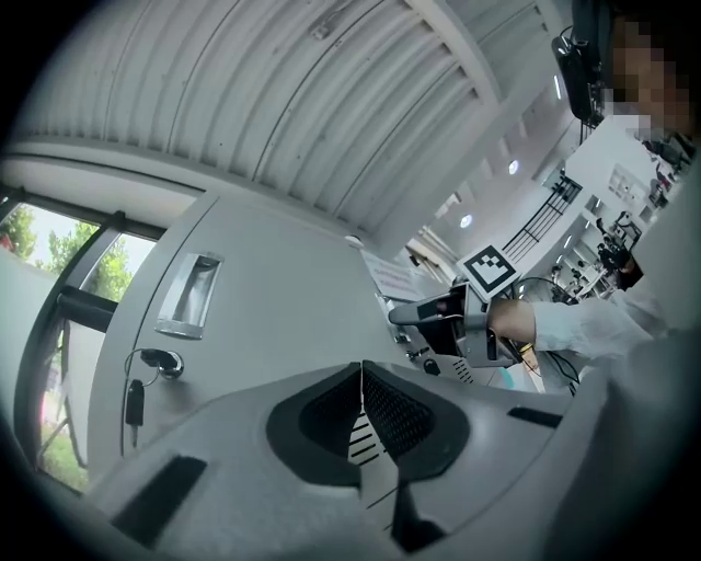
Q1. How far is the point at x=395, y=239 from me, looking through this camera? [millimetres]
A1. 1547 millimetres

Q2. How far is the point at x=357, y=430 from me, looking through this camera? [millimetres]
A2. 127 millimetres

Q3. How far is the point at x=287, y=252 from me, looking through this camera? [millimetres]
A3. 242 millimetres

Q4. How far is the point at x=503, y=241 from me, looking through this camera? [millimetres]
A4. 4483 millimetres

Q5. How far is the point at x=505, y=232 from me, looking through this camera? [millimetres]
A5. 4418 millimetres

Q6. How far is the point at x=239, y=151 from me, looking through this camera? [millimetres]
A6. 829 millimetres

